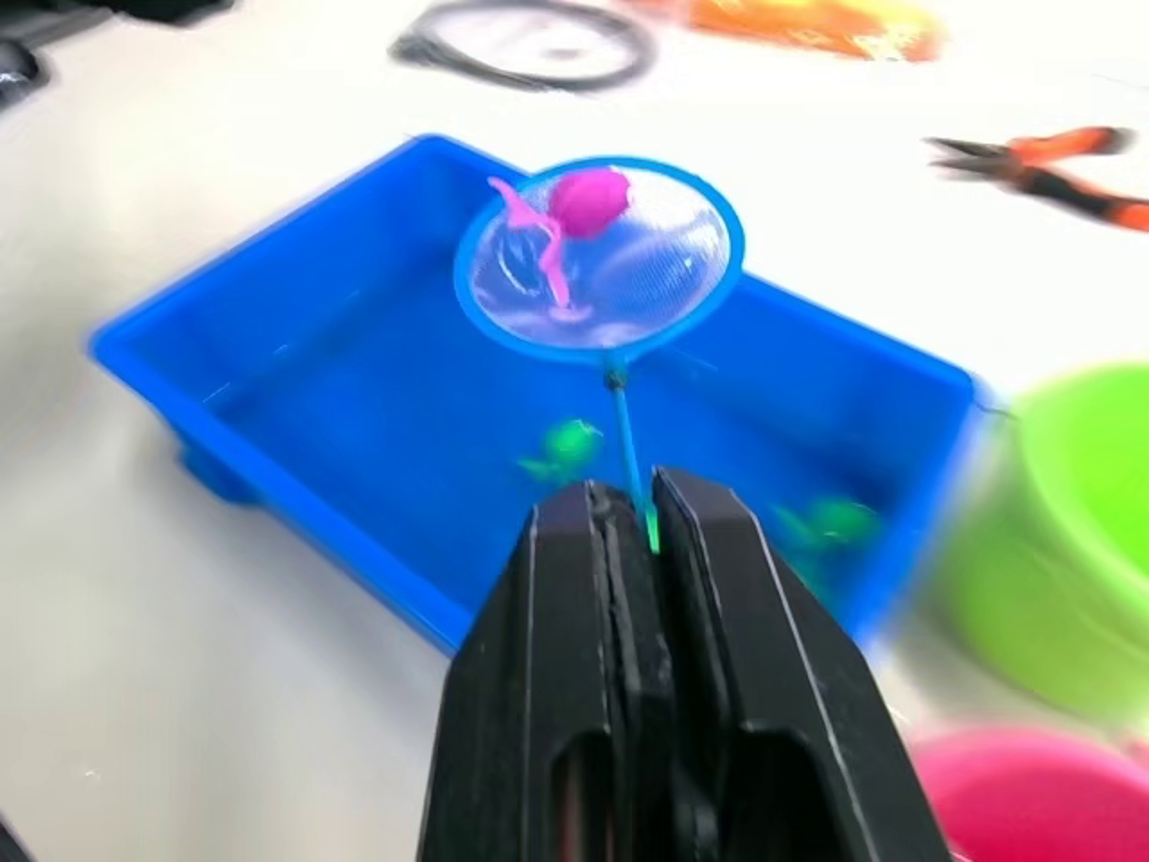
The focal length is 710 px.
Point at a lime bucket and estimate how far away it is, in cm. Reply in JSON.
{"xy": [1047, 555], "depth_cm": 20.7}
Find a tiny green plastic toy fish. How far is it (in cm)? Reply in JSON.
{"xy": [571, 444], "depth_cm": 29.3}
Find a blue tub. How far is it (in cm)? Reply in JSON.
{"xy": [280, 395], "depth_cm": 32.6}
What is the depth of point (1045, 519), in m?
0.203
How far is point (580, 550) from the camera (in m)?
0.071
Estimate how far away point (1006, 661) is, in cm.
24.6
